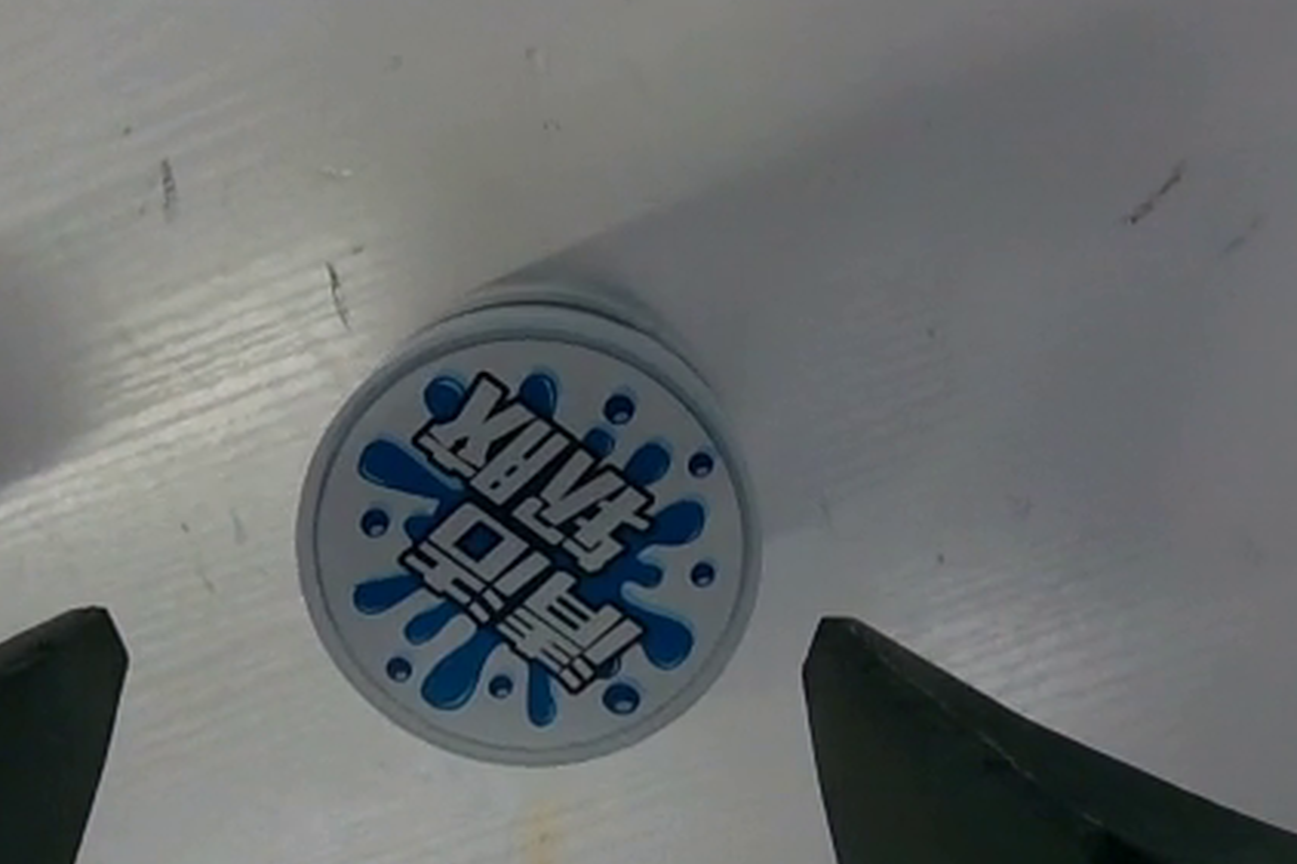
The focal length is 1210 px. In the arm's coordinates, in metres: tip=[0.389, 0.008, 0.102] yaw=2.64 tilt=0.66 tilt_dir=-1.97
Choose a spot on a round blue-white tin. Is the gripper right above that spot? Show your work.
Round blue-white tin: at (527, 511)
Going straight down, the gripper lands at: (472, 601)
Offset right in the image: about 0.008 m
Offset up in the image: about 0.012 m
Image right, in the arm's axes = (cos(yaw), sin(yaw)) = (cos(2.64), sin(2.64)) = (-0.877, 0.481)
Image up, in the arm's axes = (-sin(yaw), cos(yaw)) = (-0.481, -0.877)
Move = offset right * image right + offset up * image up = 0.008 * (-0.877, 0.481) + 0.012 * (-0.481, -0.877) = (-0.013, -0.007) m
Goal = tip + move = (0.389, 0.008) + (-0.013, -0.007) = (0.376, 0.001) m
Distance to move = sqrt((-0.013)^2 + (-0.007)^2) = 0.015 m
Lined up (within 0.02 m)? 0.015 < 0.02, so yes
